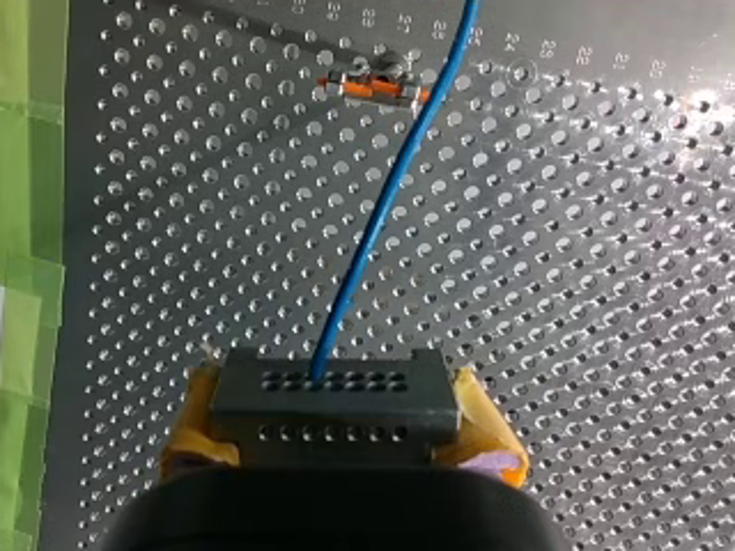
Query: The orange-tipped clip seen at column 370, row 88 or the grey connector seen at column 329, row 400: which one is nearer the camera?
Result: the grey connector
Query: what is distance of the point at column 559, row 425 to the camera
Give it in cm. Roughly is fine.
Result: 46 cm
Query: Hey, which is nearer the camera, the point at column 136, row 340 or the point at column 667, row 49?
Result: the point at column 667, row 49
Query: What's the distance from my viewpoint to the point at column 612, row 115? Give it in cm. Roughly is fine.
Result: 40 cm
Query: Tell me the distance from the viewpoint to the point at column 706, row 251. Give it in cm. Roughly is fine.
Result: 42 cm
